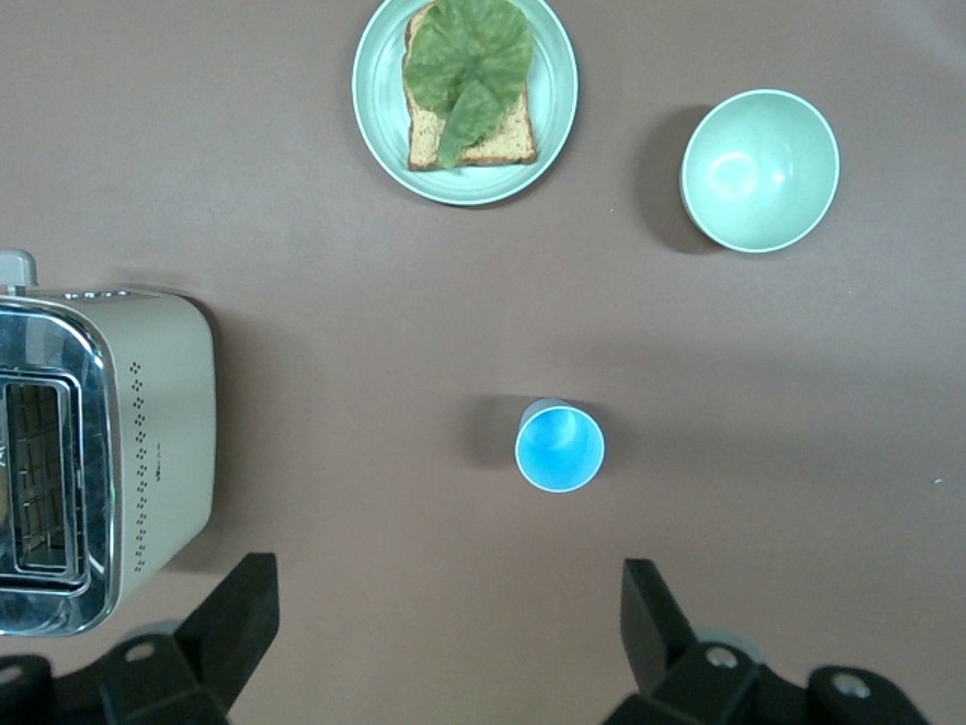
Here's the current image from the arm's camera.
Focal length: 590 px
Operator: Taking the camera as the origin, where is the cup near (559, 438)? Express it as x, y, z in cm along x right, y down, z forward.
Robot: (7.1, 6.9, 58.3)
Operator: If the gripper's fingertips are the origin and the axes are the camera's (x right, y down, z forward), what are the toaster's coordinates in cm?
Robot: (-25.3, -6.2, 23.6)
